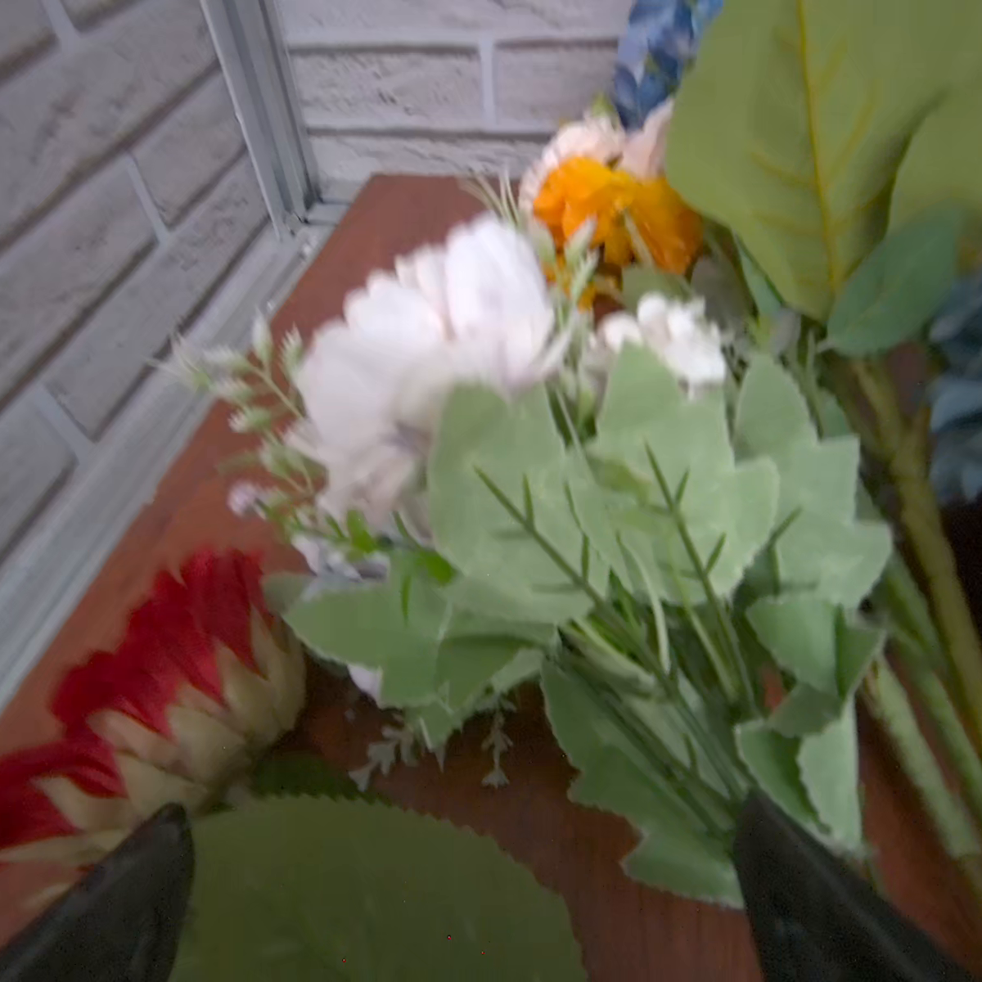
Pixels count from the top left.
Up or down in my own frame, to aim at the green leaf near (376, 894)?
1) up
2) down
2
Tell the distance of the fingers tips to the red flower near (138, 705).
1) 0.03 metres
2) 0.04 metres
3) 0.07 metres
3
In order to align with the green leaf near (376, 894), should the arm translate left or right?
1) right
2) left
2
